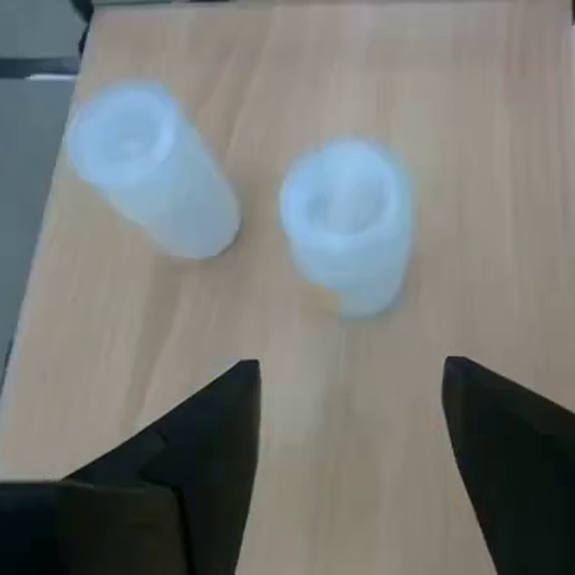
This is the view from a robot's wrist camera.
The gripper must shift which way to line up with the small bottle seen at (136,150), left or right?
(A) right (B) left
(B) left
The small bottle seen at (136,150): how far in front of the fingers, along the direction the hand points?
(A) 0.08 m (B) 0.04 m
(B) 0.04 m
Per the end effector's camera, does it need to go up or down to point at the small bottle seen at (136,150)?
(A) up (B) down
(A) up
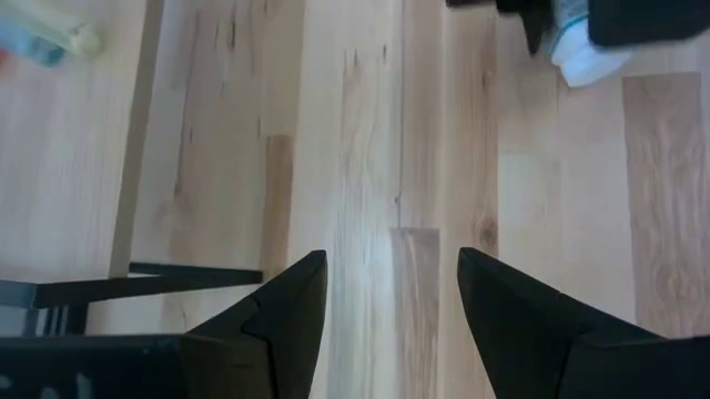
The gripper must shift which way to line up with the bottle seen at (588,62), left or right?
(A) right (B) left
(A) right
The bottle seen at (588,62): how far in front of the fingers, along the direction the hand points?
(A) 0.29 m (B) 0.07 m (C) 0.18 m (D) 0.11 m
(C) 0.18 m
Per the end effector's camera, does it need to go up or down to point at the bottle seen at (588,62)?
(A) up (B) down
(A) up
